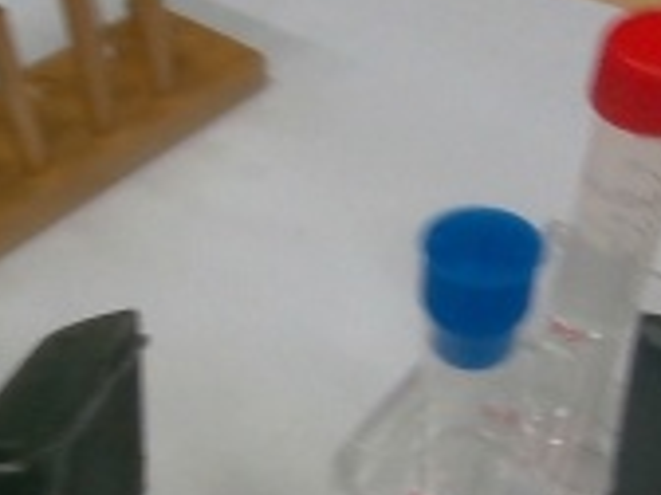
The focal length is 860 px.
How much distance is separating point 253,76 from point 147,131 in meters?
0.06

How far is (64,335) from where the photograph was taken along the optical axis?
90mm

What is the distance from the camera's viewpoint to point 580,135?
0.33 m

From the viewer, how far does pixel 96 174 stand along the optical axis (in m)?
0.30

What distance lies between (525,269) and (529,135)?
0.748 ft

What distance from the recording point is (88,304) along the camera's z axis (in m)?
0.27

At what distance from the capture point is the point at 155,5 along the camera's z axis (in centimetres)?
30.0

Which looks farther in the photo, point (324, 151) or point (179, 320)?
point (324, 151)

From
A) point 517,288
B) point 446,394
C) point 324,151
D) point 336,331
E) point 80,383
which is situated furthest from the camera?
point 324,151

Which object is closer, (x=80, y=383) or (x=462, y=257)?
(x=80, y=383)

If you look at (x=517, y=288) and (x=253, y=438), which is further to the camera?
(x=253, y=438)

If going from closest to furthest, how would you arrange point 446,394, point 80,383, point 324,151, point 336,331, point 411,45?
point 80,383 → point 446,394 → point 336,331 → point 324,151 → point 411,45

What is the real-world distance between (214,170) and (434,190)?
0.263 ft

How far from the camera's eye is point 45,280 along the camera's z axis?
274 millimetres

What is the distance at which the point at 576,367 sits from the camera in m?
0.16

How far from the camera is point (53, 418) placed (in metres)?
0.07

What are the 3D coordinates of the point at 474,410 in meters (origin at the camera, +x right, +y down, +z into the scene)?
(0.025, 0.029, 0.151)

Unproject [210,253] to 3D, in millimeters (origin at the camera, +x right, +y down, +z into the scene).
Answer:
(-40, 2, 284)

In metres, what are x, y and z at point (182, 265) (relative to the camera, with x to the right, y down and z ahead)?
(-0.049, 0.006, 0.280)

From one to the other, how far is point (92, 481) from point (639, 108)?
99 millimetres

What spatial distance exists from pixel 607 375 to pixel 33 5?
34.2 centimetres

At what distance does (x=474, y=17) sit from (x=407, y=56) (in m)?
0.05

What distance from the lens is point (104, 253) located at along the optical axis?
0.934 ft
